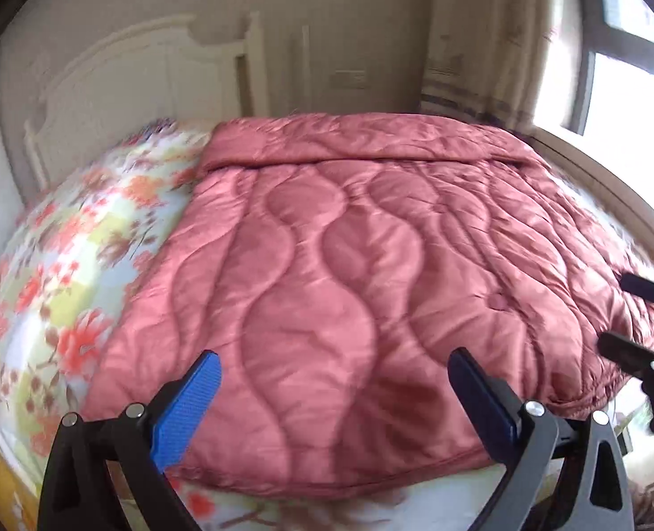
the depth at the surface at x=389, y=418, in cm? approx. 10.6 centimeters
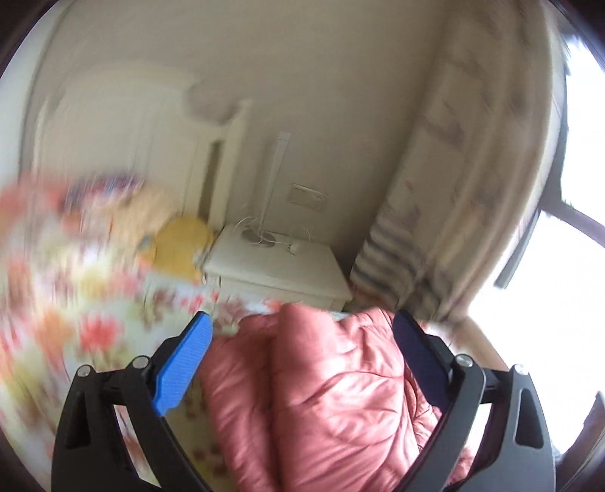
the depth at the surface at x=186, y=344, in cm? approx. 8.3 centimeters
